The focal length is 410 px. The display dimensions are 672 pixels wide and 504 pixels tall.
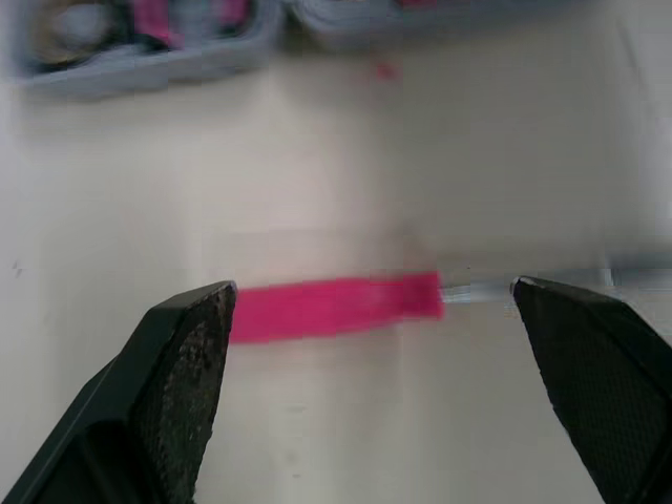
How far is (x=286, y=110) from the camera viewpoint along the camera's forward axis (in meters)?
0.162

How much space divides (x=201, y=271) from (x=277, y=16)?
0.102 meters

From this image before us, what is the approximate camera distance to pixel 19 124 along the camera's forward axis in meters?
0.180

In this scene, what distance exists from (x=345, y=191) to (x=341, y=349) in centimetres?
6.0

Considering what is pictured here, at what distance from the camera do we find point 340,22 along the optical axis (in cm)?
14.9

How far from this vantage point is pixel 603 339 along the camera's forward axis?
0.069 meters

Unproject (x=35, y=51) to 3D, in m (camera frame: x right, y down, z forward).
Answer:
(-0.128, -0.086, 0.168)

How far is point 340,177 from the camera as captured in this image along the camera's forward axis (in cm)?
15.9

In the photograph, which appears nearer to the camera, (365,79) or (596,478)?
(596,478)

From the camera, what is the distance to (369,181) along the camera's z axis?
15.8 cm

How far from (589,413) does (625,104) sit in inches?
5.04

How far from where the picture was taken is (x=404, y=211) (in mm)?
155

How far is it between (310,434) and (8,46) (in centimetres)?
20.1

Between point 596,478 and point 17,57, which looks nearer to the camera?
point 596,478

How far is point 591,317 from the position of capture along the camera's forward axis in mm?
73

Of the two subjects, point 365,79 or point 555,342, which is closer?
point 555,342

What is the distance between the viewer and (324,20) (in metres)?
0.148

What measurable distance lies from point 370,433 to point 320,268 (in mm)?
63

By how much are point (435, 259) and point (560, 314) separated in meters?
0.070

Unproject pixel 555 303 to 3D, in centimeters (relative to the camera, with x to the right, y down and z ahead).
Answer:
(4.4, 1.0, 8.5)

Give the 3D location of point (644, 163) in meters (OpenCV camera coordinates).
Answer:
(0.110, -0.034, 0.147)
